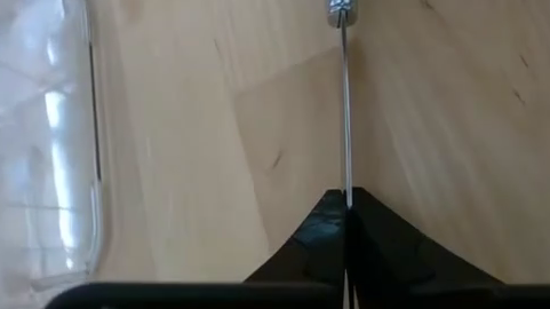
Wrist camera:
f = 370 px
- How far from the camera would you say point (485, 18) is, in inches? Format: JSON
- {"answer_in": 3}
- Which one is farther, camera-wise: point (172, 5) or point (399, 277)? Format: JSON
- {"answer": "point (172, 5)"}
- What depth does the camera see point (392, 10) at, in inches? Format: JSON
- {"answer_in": 4}
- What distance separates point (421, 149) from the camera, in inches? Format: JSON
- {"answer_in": 4}
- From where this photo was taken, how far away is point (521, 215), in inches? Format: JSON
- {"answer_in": 3}
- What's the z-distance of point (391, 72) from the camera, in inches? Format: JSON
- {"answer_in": 4}
